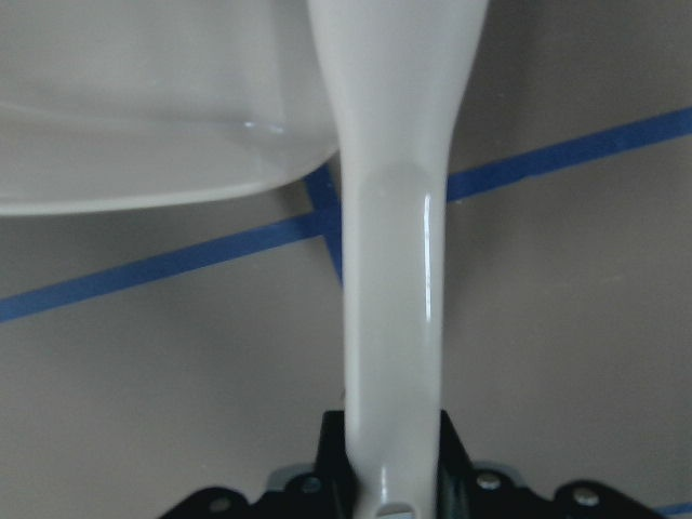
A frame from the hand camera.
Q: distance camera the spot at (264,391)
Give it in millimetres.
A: approximately 228 millimetres
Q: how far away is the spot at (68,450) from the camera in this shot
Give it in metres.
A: approximately 0.242 metres
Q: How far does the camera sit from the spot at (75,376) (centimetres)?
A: approximately 21.9 centimetres
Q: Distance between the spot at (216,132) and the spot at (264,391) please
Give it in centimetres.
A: approximately 12.2 centimetres
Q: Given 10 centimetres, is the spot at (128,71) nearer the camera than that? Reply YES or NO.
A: NO
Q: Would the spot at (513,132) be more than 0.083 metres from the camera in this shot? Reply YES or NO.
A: YES
